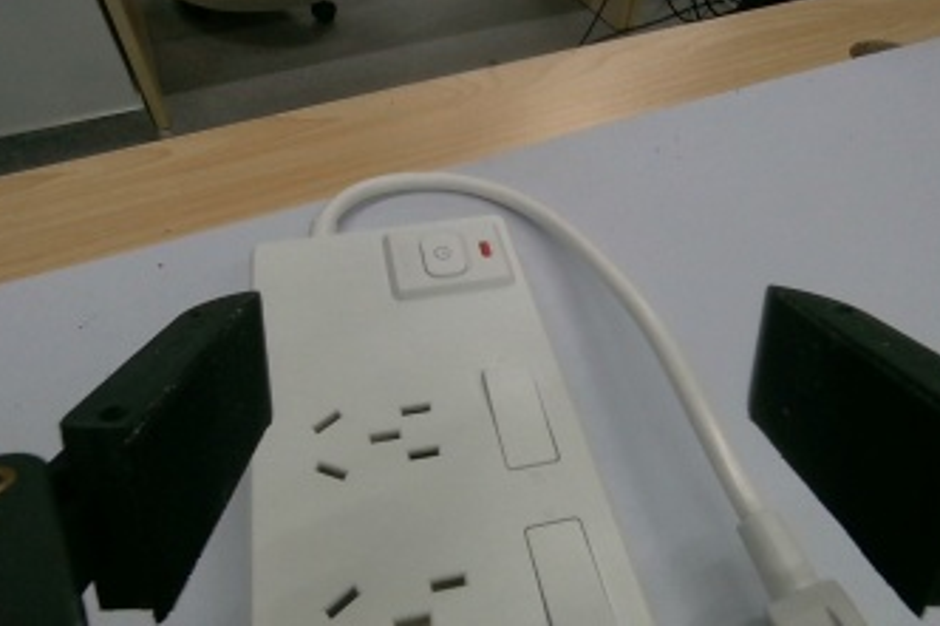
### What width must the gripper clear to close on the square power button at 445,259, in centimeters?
3.9 centimeters

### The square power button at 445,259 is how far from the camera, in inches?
7.7 inches

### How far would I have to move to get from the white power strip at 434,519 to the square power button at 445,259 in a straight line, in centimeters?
8.2 centimeters

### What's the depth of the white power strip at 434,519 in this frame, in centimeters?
14.5 centimeters

